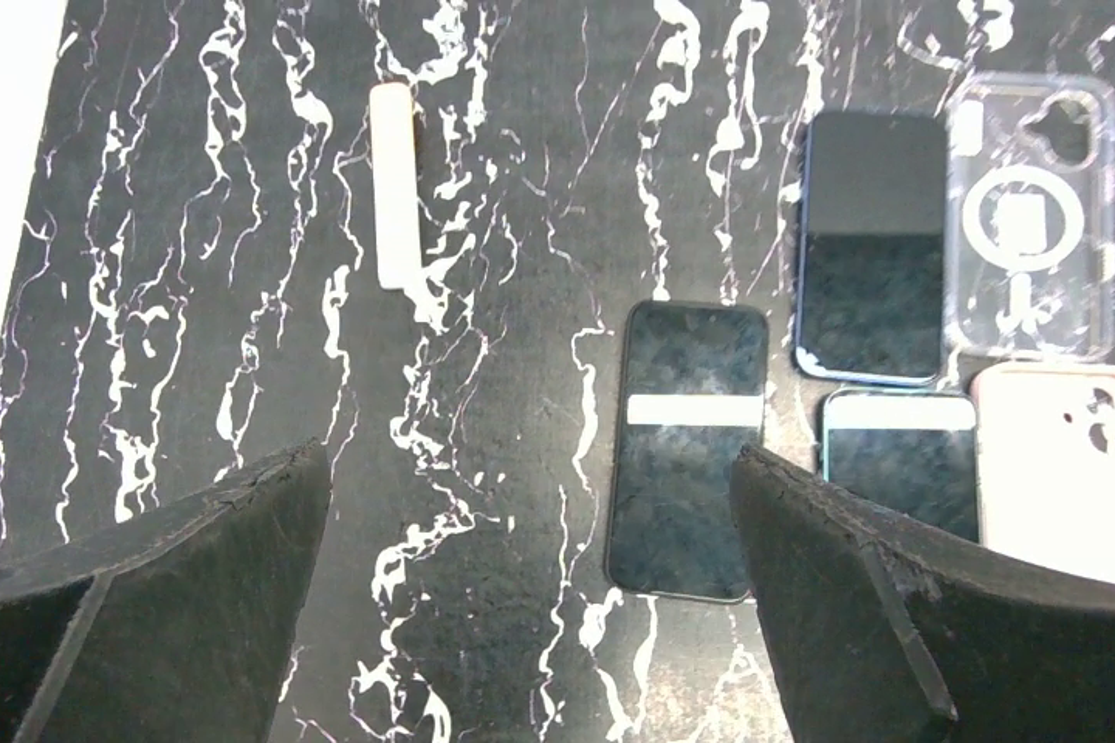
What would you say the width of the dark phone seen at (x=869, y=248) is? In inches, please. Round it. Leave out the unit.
3

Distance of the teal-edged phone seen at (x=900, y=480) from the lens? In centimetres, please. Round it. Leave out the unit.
32

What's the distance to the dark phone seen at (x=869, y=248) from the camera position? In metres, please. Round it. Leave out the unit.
0.34

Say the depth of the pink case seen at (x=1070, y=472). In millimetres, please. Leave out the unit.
313

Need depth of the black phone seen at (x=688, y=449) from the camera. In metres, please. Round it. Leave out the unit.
0.33

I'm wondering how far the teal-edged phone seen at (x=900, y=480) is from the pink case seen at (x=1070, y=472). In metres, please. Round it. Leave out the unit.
0.08

